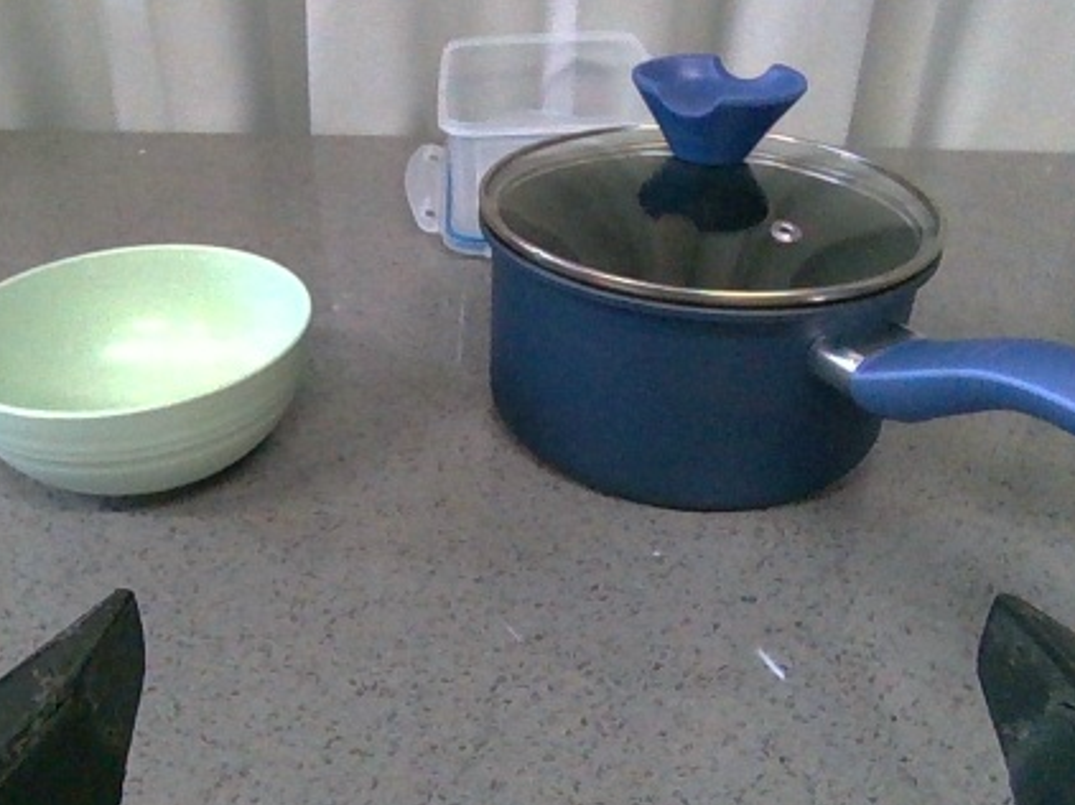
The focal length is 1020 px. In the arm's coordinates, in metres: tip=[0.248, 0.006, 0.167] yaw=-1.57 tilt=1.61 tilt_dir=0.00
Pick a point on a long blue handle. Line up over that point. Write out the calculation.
Long blue handle: at (1071, 411)
Where the gripper would land: below the picture
Offset right in the picture: about 0.148 m
Offset up in the picture: about 0.150 m
Picture right, in the arm's axes = (cos(yaw), sin(yaw)) = (cos(-1.57), sin(-1.57)) = (0.001, -1.000)
Picture up, in the arm's axes = (-sin(yaw), cos(yaw)) = (1.000, 0.001)
Move = offset right * picture right + offset up * picture up = 0.148 * (0.001, -1.000) + 0.150 * (1.000, 0.001) = (0.150, -0.148) m
Target = tip + move = (0.248, 0.006) + (0.150, -0.148) = (0.398, -0.142) m
Length of the move = sqrt(0.150^2 + (-0.148)^2) = 0.211 m
Already lined up (within 0.02 m)? 0.211 >= 0.02, so no
